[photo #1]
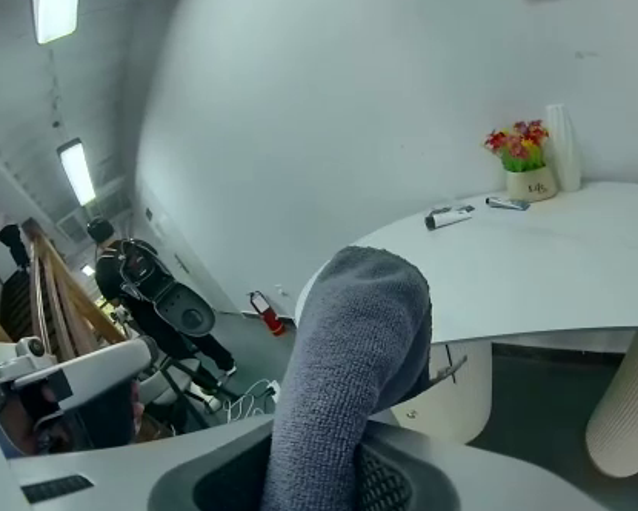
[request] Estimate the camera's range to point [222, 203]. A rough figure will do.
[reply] 1.6 m.
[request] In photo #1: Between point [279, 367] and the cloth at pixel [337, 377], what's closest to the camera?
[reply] The cloth at pixel [337, 377].
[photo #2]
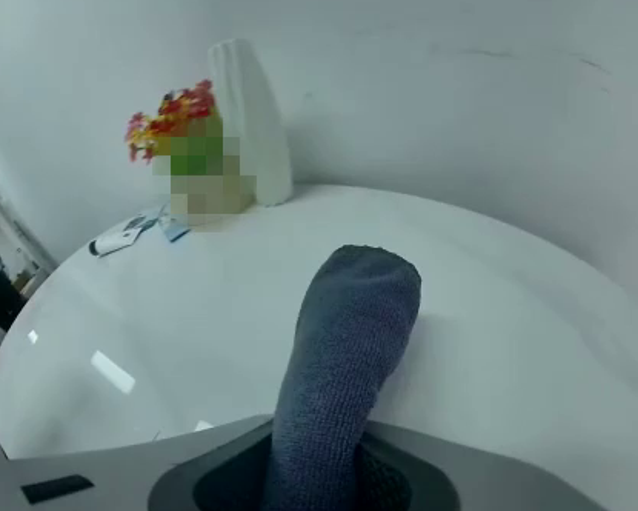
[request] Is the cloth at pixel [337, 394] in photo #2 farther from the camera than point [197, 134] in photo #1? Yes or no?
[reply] No.
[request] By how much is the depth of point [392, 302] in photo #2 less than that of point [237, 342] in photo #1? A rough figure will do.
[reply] 2.2 m.
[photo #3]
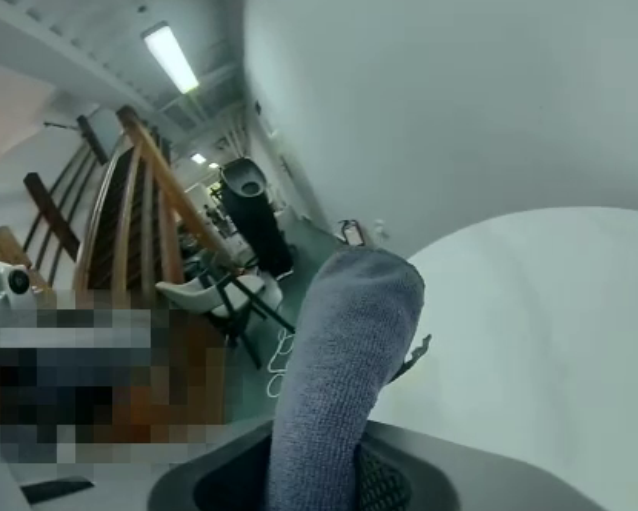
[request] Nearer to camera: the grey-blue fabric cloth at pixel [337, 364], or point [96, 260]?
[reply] The grey-blue fabric cloth at pixel [337, 364].
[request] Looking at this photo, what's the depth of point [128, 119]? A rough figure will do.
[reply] 1.8 m.
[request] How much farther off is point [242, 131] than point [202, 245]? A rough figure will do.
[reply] 1.2 m.
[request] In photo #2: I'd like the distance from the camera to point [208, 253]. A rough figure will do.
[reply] 0.3 m.
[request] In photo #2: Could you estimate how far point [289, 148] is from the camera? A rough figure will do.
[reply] 0.3 m.
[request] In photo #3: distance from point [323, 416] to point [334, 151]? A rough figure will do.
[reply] 1.6 m.
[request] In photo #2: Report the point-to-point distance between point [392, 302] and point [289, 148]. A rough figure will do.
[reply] 0.3 m.
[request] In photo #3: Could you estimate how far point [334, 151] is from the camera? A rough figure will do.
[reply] 1.5 m.
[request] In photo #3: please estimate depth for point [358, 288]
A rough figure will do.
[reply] 0.1 m.
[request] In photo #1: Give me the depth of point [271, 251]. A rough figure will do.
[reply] 1.5 m.
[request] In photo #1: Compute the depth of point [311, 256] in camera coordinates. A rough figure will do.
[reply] 1.3 m.
